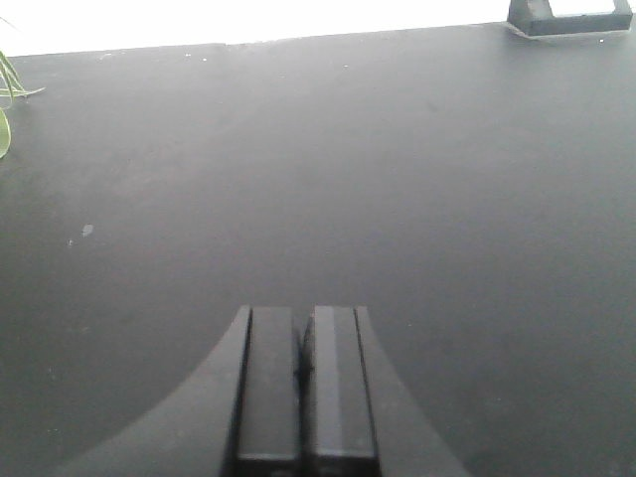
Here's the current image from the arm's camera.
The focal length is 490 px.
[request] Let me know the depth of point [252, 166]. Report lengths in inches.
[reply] 18.2 inches.
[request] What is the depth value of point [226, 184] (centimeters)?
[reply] 43.8 centimeters.
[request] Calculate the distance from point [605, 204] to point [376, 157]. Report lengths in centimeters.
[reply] 18.8 centimeters.
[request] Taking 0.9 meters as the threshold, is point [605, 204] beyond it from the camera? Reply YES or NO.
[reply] NO.
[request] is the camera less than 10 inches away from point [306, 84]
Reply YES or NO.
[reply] NO.
